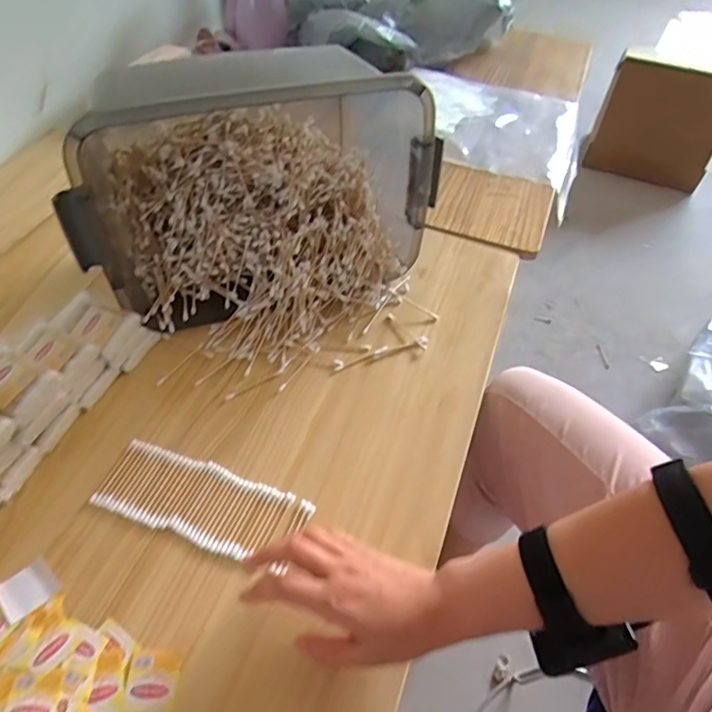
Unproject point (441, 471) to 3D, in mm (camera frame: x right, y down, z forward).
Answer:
(88, 119, 555)

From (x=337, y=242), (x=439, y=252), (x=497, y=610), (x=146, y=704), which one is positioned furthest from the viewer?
(x=439, y=252)

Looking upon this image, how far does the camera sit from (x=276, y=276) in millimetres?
646

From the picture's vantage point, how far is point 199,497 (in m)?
0.515

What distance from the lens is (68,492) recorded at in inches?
20.08

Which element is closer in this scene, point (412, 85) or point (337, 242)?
point (412, 85)

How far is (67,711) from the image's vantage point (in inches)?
16.15

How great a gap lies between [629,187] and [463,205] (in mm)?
1378

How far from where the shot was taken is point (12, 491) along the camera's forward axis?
1.661ft

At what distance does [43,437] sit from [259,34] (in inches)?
36.45

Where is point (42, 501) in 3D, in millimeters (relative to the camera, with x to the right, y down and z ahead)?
(-292, 135, 503)

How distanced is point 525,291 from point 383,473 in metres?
1.011

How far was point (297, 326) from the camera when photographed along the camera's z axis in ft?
2.109

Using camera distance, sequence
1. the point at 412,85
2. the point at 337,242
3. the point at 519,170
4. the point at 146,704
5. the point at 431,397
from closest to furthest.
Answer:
the point at 146,704
the point at 412,85
the point at 431,397
the point at 337,242
the point at 519,170

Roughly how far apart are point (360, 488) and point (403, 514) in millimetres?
52

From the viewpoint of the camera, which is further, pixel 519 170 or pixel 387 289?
pixel 519 170

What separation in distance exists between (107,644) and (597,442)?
18.52 inches

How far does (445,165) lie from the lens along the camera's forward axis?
90.7 centimetres

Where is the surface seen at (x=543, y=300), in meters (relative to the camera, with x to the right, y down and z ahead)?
(0.506, -0.150, 1.460)

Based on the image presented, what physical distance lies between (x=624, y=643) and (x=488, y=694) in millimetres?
618

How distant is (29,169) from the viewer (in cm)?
76.8

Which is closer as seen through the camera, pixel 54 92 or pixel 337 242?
pixel 337 242

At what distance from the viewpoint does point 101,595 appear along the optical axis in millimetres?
460
